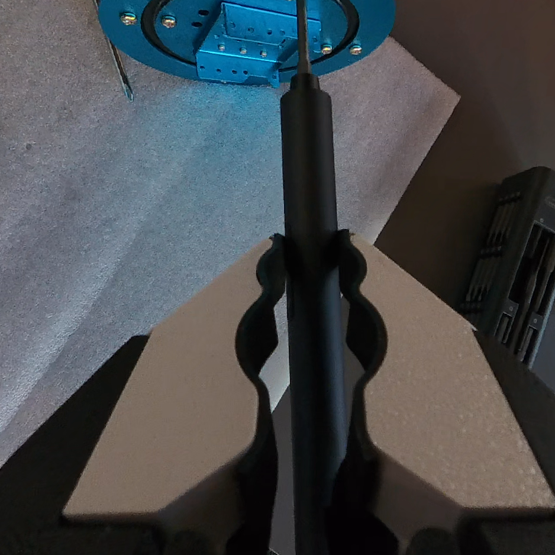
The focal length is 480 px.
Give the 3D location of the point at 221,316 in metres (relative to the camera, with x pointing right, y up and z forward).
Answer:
(-0.010, -0.009, 0.101)

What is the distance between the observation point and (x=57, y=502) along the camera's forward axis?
68 millimetres

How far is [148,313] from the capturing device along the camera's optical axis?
0.247 metres

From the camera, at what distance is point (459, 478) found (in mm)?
65

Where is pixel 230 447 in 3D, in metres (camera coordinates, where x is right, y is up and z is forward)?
(-0.006, -0.026, 0.073)

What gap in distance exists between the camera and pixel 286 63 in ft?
0.763

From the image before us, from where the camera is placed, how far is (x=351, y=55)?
0.231 meters

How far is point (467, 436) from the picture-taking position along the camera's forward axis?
0.233ft

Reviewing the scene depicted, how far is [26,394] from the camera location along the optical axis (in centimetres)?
23.4

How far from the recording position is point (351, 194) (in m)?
0.275

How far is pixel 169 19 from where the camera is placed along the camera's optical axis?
0.193 metres
